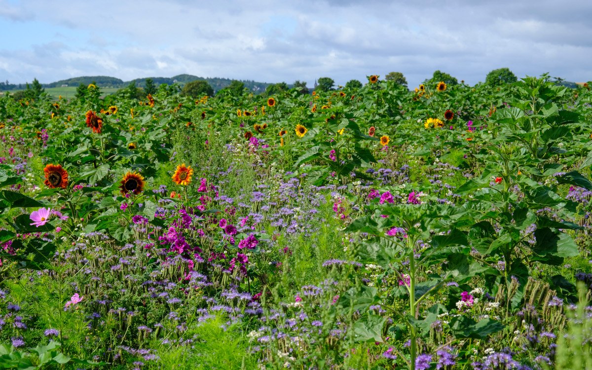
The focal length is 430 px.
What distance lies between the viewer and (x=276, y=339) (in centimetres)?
259

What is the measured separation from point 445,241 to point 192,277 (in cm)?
209

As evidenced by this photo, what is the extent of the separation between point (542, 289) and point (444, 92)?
34.9 feet

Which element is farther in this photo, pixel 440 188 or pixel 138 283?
pixel 440 188

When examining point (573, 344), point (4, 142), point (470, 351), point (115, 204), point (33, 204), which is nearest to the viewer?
point (573, 344)

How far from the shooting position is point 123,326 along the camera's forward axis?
3.35m

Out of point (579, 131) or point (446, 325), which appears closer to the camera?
point (446, 325)

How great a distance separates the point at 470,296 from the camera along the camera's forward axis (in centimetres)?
320

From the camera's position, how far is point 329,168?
248 inches

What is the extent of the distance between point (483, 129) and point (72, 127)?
7.78 meters

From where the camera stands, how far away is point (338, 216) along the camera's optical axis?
487 cm

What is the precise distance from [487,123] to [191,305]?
893cm

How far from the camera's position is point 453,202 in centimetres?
567

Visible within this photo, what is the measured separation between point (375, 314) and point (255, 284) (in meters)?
1.47

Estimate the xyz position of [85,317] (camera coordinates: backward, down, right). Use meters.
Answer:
(-3.16, 0.98, -1.55)

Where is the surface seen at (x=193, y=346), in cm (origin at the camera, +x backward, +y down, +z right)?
(-272, 102, -65)

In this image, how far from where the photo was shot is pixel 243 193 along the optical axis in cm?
588

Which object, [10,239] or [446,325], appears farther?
[10,239]

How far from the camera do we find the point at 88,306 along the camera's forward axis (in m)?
3.31

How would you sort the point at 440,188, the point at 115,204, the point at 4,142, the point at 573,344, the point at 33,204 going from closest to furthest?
the point at 573,344 → the point at 33,204 → the point at 115,204 → the point at 440,188 → the point at 4,142

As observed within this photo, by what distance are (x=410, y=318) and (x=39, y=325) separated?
8.94 feet

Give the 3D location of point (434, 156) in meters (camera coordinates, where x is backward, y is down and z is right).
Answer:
(-8.07, -0.53, 2.60)

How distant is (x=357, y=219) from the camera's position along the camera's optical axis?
8.18ft
